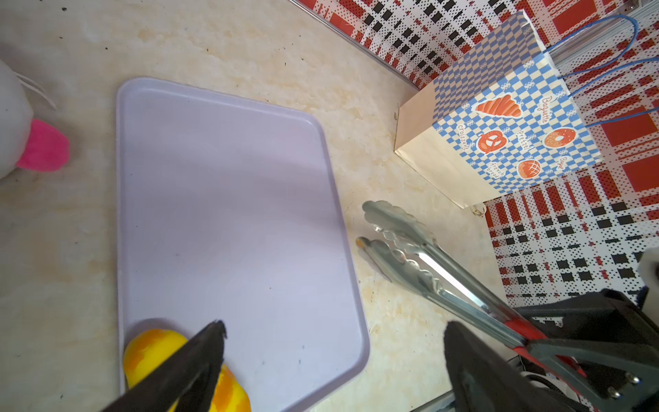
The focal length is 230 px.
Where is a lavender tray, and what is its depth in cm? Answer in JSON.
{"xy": [231, 214], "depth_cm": 28.6}
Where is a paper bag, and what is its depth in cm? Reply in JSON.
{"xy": [499, 125], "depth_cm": 42.5}
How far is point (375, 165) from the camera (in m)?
0.482
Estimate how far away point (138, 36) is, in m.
0.285
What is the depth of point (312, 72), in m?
0.452
